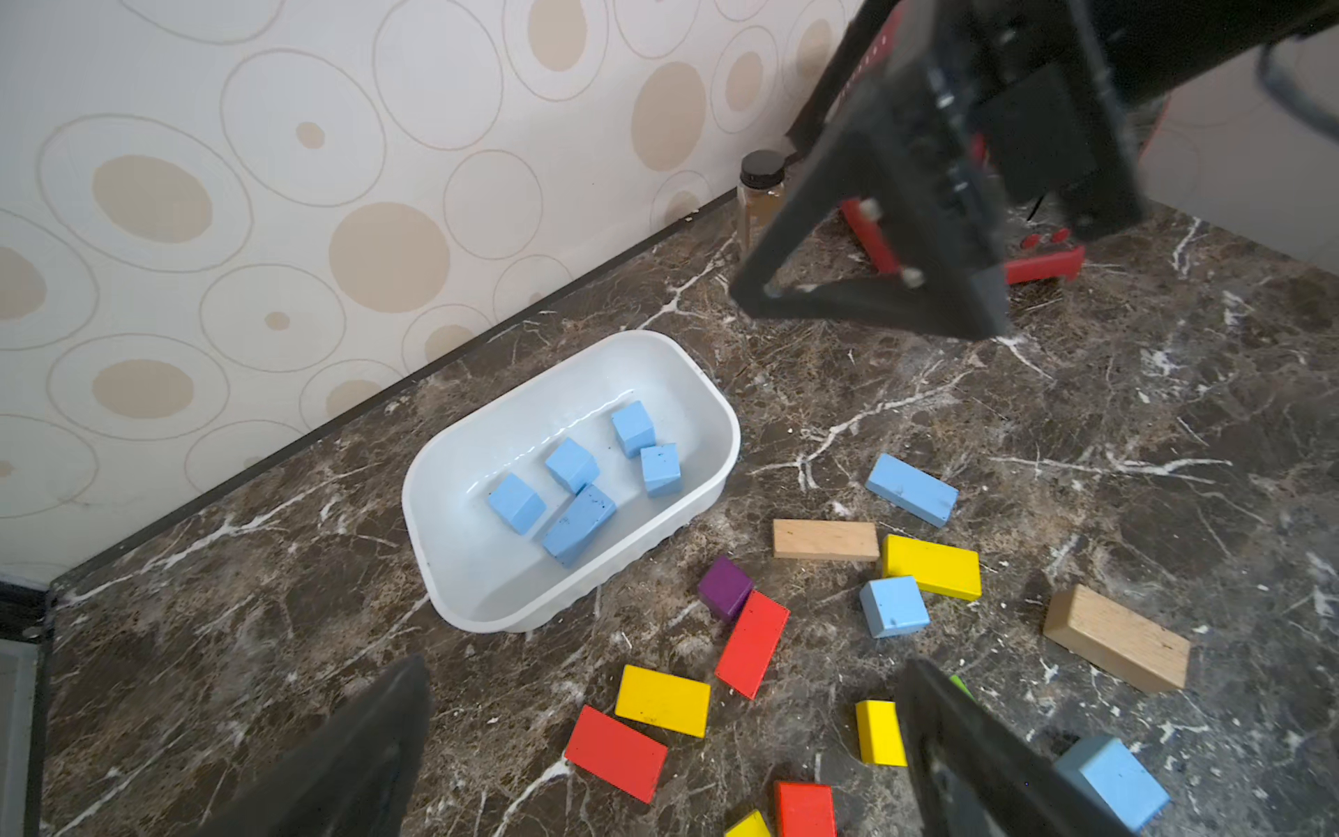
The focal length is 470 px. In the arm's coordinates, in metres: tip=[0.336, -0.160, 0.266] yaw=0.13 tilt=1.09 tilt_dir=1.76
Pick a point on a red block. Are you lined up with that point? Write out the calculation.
Red block: pixel (611, 751)
Going straight down, the gripper lands at: (712, 740)
Error right in the picture ~ -0.063 m
Error up in the picture ~ -0.006 m
Picture right, in the arm's axes = (cos(yaw), sin(yaw)) = (cos(0.13), sin(0.13)) = (0.992, 0.130)
Picture up, in the arm's axes = (-sin(yaw), cos(yaw)) = (-0.130, 0.992)
Move = error right * picture right + error up * picture up = -0.063 * (0.992, 0.130) + (-0.006) * (-0.130, 0.992) = (-0.062, -0.014) m
Goal = tip + move = (0.336, -0.160) + (-0.062, -0.014) = (0.274, -0.174) m
Distance to move = sqrt((-0.062)**2 + (-0.014)**2) = 0.064 m
Lined up (within 0.02 m)? 0.064 >= 0.02, so no
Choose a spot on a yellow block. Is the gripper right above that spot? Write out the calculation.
Yellow block: pixel (946, 568)
Going straight down, the gripper lands at: (712, 740)
Error right in the picture ~ 0.172 m
Error up in the picture ~ 0.095 m
Picture right, in the arm's axes = (cos(yaw), sin(yaw)) = (cos(0.13), sin(0.13)) = (0.992, 0.130)
Picture up, in the arm's axes = (-sin(yaw), cos(yaw)) = (-0.130, 0.992)
Move = error right * picture right + error up * picture up = 0.172 * (0.992, 0.130) + 0.095 * (-0.130, 0.992) = (0.158, 0.117) m
Goal = tip + move = (0.336, -0.160) + (0.158, 0.117) = (0.494, -0.043) m
Distance to move = sqrt(0.158**2 + 0.117**2) = 0.197 m
Lined up (within 0.02 m)? 0.197 >= 0.02, so no
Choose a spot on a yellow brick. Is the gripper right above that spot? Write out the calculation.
Yellow brick: pixel (876, 713)
Going straight down, the gripper lands at: (712, 740)
Error right in the picture ~ 0.099 m
Error up in the picture ~ 0.011 m
Picture right, in the arm's axes = (cos(yaw), sin(yaw)) = (cos(0.13), sin(0.13)) = (0.992, 0.130)
Picture up, in the arm's axes = (-sin(yaw), cos(yaw)) = (-0.130, 0.992)
Move = error right * picture right + error up * picture up = 0.099 * (0.992, 0.130) + 0.011 * (-0.130, 0.992) = (0.097, 0.024) m
Goal = tip + move = (0.336, -0.160) + (0.097, 0.024) = (0.433, -0.136) m
Distance to move = sqrt(0.097**2 + 0.024**2) = 0.100 m
Lined up (within 0.02 m)? 0.100 >= 0.02, so no
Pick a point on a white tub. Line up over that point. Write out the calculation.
White tub: pixel (495, 582)
Going straight down, the gripper lands at: (712, 740)
Error right in the picture ~ -0.166 m
Error up in the picture ~ 0.100 m
Picture right, in the arm's axes = (cos(yaw), sin(yaw)) = (cos(0.13), sin(0.13)) = (0.992, 0.130)
Picture up, in the arm's axes = (-sin(yaw), cos(yaw)) = (-0.130, 0.992)
Move = error right * picture right + error up * picture up = -0.166 * (0.992, 0.130) + 0.100 * (-0.130, 0.992) = (-0.178, 0.078) m
Goal = tip + move = (0.336, -0.160) + (-0.178, 0.078) = (0.158, -0.082) m
Distance to move = sqrt((-0.178)**2 + 0.078**2) = 0.194 m
Lined up to begin with (within 0.02 m)? 0.194 >= 0.02, so no
